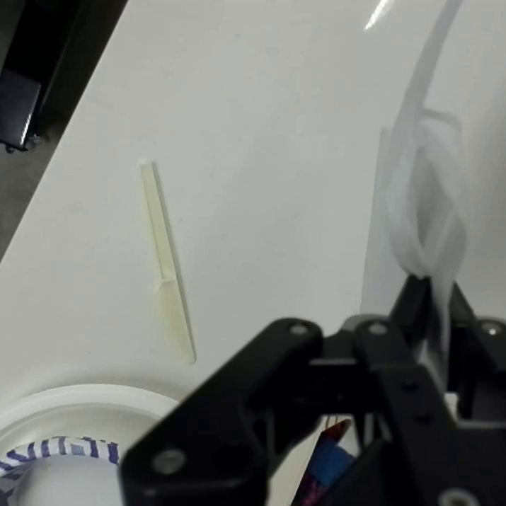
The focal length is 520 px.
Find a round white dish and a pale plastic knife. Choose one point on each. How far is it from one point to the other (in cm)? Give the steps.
Round white dish: pixel (61, 397), depth ≈ 36.1 cm
Pale plastic knife: pixel (167, 261), depth ≈ 36.4 cm
Gap in the image plane ≈ 11.9 cm
Depth gap = 36.4 − 36.1 = 0.3 cm
Total distance = √(gap in the image plane² + depth gap²) = √(11.9² + 0.3²) = 11.9 cm
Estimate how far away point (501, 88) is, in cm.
36.3
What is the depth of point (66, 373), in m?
0.376
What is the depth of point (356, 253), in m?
0.381
